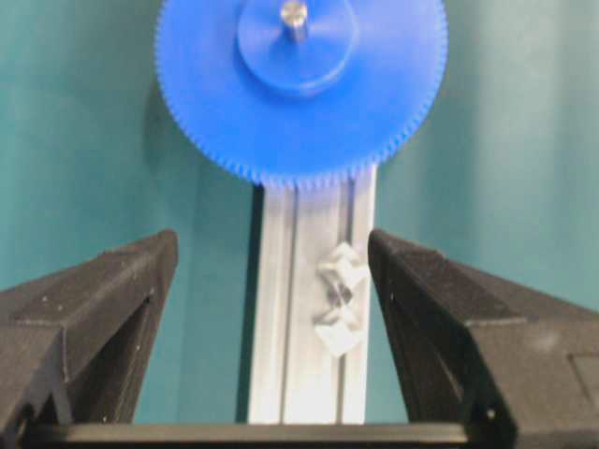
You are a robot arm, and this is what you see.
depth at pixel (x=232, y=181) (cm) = 35.9
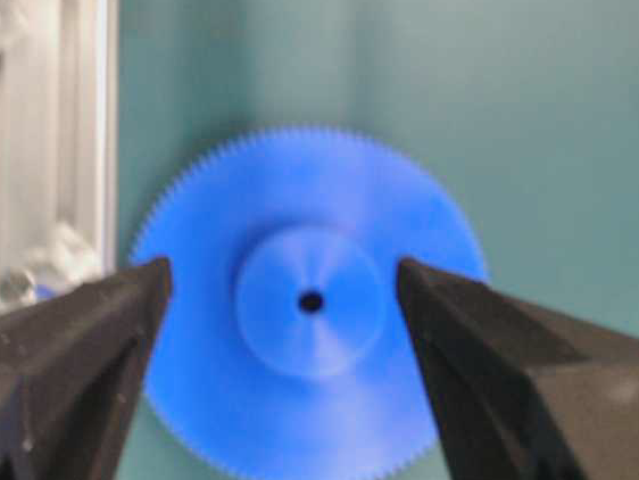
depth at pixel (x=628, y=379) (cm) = 8.7
